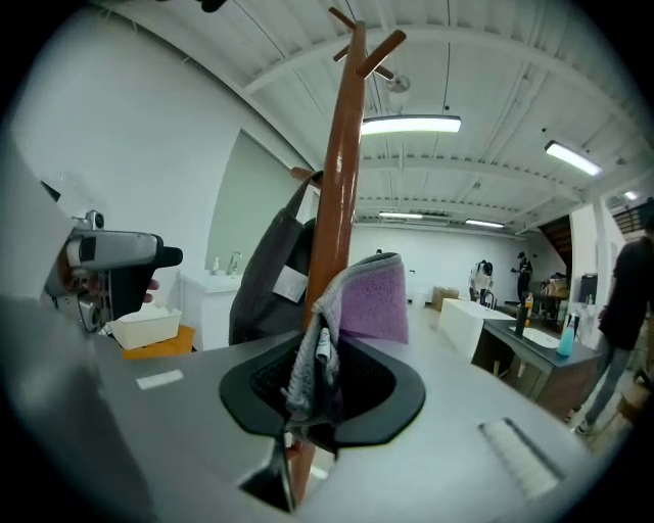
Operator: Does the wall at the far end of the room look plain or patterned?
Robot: Plain
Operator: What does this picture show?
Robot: A wide-angle view of a bright white room where a gripper is near a brown wooden stand with a dark bag hanging on it and a grey and purple cloth in front, with counters, a robot arm and a person around.
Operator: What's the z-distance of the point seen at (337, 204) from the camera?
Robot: 4.6in
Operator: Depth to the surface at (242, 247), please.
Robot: 63.9in
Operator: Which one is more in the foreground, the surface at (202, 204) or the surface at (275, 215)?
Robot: the surface at (202, 204)
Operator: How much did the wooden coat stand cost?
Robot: The photo can't tell us what the stand cost.
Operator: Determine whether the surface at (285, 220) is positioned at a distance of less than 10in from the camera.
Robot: yes
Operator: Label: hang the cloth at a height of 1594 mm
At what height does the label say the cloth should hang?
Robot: The label says it should hang at 1594 mm.
